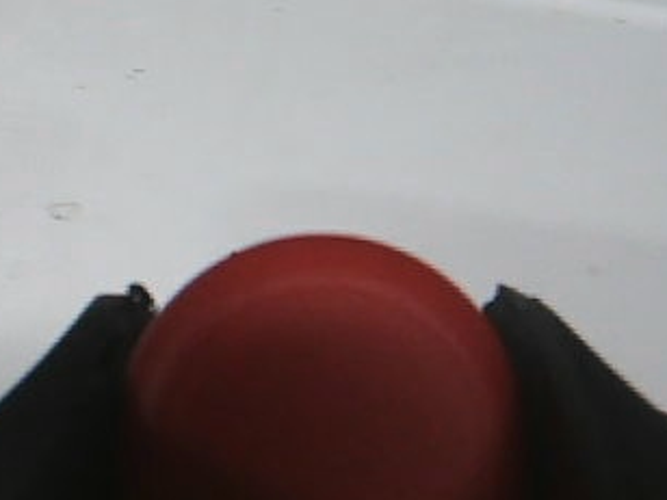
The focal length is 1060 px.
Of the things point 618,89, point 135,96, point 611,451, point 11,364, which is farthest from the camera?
point 618,89

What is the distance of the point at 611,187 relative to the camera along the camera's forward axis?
373 mm

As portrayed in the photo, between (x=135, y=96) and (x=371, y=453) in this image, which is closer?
(x=371, y=453)

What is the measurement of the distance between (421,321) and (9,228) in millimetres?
262

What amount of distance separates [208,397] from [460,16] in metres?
0.301

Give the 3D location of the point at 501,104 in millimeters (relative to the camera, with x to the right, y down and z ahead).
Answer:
(60, -51, 374)

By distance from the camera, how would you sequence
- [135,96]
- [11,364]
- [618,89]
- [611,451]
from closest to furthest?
[611,451] < [11,364] < [135,96] < [618,89]

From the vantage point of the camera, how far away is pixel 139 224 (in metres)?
0.346

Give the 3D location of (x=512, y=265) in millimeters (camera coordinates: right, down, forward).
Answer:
(60, 5, 363)

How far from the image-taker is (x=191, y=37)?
361mm

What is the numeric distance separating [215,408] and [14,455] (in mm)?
21

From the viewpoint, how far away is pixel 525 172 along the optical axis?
1.214 feet

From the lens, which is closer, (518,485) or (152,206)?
(518,485)

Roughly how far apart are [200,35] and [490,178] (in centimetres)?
11.2

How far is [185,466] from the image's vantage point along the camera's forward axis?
0.326 feet

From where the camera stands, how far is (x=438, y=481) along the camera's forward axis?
0.100 meters

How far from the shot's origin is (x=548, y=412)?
100mm

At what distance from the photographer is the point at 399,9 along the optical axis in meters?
0.376

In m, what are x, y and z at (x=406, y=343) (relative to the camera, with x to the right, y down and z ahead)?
(0.007, 0.009, 0.101)

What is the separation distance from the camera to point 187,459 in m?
0.099

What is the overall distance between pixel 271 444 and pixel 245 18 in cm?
28.5

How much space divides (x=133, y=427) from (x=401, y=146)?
0.894ft

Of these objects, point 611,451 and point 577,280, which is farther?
point 577,280
